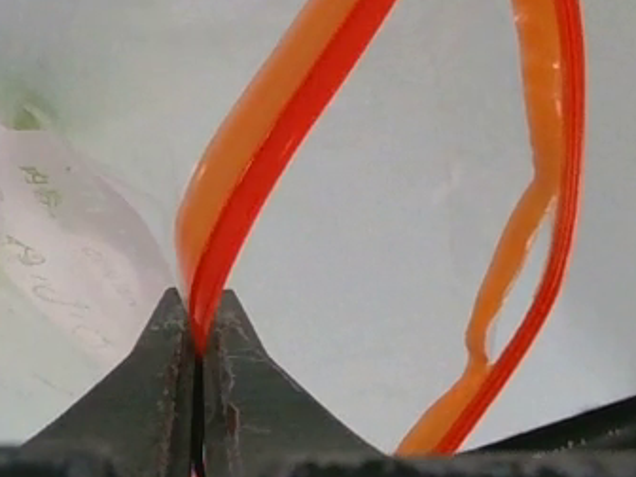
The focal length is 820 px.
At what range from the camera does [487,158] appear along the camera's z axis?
15.34 inches

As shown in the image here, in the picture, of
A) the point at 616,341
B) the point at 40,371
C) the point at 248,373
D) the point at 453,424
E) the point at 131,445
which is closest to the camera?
the point at 131,445

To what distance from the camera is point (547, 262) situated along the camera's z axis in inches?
16.35

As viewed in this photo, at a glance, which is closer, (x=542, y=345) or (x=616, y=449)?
(x=542, y=345)

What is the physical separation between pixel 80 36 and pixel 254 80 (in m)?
0.074

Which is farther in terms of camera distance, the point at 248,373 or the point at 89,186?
the point at 89,186

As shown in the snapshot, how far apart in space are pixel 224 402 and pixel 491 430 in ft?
1.166

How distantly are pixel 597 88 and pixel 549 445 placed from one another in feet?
0.600

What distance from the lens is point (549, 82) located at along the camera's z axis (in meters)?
0.394

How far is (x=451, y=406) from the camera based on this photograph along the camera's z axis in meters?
0.414

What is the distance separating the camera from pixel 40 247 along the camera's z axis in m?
0.320

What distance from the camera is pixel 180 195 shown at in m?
0.339

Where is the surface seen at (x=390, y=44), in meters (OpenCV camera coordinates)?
(0.030, -0.084, 0.358)

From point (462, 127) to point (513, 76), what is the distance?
0.112ft

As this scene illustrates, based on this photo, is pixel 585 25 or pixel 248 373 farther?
pixel 585 25

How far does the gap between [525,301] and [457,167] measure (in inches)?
3.15

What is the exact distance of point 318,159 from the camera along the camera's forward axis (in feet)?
1.174

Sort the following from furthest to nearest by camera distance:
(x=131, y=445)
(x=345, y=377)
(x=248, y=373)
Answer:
(x=345, y=377)
(x=248, y=373)
(x=131, y=445)

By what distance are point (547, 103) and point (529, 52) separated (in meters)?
0.026

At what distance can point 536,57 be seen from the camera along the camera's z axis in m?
0.388

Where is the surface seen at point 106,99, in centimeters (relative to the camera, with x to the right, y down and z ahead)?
(-8.5, -5.6, 31.7)

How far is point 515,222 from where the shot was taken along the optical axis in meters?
0.404

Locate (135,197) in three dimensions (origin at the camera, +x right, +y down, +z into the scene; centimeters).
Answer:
(-7.6, -1.7, 33.0)
